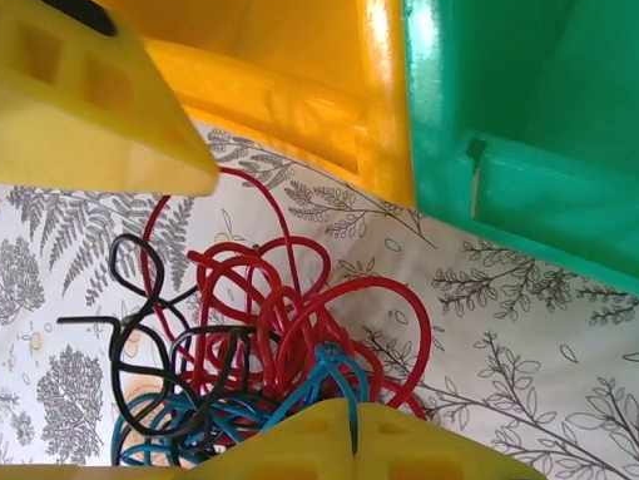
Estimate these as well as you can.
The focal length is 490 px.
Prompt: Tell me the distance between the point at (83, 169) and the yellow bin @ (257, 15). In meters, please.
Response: Around 0.122 meters.

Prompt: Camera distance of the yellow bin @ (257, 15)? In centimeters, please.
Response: It's 19.2 centimeters away.

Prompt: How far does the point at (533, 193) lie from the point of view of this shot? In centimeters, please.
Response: The camera is 9.7 centimeters from the point at (533, 193).

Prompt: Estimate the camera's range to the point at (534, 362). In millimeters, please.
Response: I'd say 134 millimeters.

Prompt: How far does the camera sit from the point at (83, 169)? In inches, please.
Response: Close to 3.9 inches.

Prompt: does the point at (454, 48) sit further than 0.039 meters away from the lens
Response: Yes.

